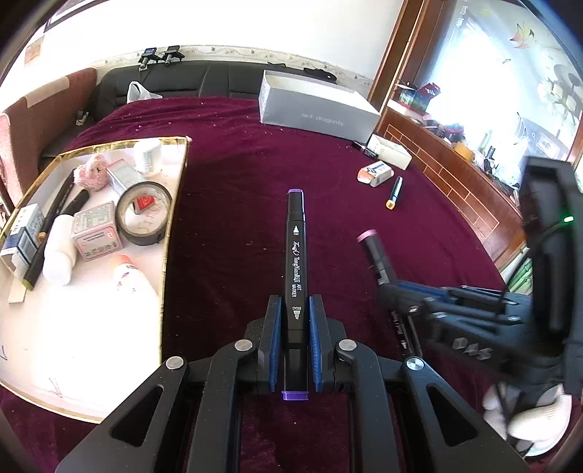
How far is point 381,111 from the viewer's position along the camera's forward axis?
1.33m

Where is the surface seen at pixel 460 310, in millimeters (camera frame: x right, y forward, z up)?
(96, 97, -36)

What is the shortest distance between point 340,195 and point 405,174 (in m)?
0.29

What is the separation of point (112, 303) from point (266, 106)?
1.498 feet

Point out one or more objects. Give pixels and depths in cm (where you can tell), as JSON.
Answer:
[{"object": "long grey box", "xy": [317, 109], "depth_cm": 43.1}, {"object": "white bottle", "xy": [60, 262]}, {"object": "purple-capped marker", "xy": [296, 255], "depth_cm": 13.1}, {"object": "maroon cloth", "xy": [237, 164], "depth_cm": 30.2}, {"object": "yellow cap", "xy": [390, 205], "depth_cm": 32.8}, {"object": "pink printed tin", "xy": [96, 237]}]

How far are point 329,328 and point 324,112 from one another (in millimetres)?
492

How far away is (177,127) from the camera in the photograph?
35.8 centimetres

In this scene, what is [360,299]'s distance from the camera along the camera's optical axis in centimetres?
19.7

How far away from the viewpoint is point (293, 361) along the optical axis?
0.10m

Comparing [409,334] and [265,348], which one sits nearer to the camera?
[265,348]

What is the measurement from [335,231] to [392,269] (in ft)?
0.32

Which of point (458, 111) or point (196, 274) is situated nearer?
point (196, 274)

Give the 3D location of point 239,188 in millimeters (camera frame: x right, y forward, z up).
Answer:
(-64, 264, 71)

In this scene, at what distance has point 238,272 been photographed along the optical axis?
0.605 ft

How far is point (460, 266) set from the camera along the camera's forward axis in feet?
0.93

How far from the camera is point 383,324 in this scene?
0.18 meters

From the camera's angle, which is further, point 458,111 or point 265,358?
point 458,111

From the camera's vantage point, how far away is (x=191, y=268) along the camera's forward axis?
0.17 metres
